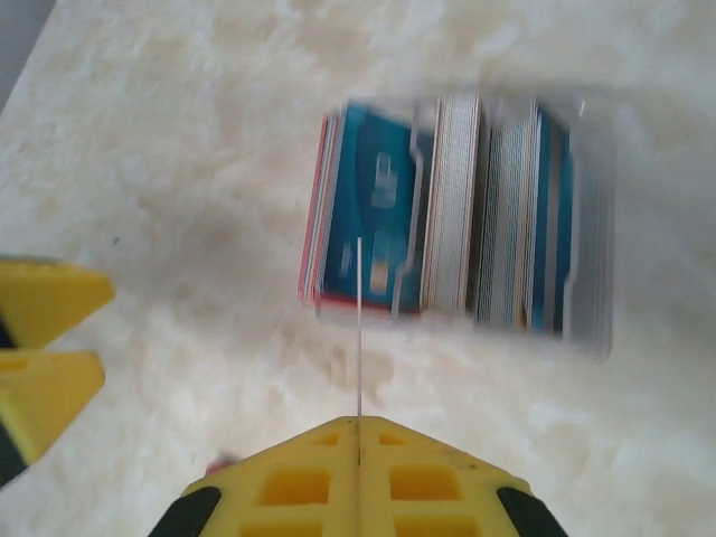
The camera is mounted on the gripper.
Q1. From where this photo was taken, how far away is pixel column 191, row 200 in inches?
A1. 12.9 inches

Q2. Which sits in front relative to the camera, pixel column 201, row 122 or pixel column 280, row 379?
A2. pixel column 280, row 379

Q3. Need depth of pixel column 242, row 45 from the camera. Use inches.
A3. 13.5 inches

